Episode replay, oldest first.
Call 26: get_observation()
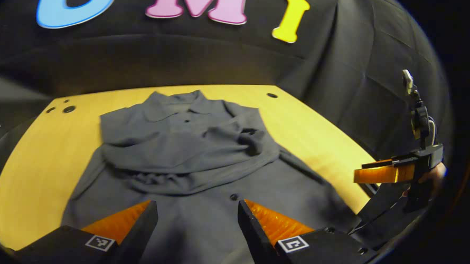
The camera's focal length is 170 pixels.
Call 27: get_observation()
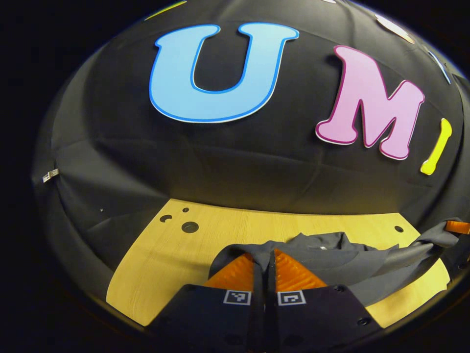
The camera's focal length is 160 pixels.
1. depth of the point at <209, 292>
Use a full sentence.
The camera sees the point at <209, 292> at a depth of 6.4 centimetres.
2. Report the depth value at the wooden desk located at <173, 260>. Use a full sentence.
The estimated depth of the wooden desk located at <173, 260> from the camera is 32.8 centimetres.
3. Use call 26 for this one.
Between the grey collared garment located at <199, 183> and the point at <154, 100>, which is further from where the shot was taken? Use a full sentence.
Of the point at <154, 100> and the grey collared garment located at <199, 183>, the more distant from the viewpoint is the point at <154, 100>.
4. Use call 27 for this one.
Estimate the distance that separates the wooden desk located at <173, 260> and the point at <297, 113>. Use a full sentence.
From the wooden desk located at <173, 260> to the point at <297, 113> it is 49.5 centimetres.
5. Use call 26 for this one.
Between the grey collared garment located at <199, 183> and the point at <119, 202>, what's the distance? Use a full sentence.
The distance separating the grey collared garment located at <199, 183> and the point at <119, 202> is roughly 13.8 centimetres.
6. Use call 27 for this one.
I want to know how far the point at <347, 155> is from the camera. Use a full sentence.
The camera is separated from the point at <347, 155> by 33.3 centimetres.
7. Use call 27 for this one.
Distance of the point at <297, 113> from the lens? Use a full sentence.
From the lens, the point at <297, 113> is about 29.4 centimetres away.
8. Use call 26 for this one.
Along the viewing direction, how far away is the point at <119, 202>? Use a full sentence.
The point at <119, 202> appears at a camera distance of 19.8 centimetres.
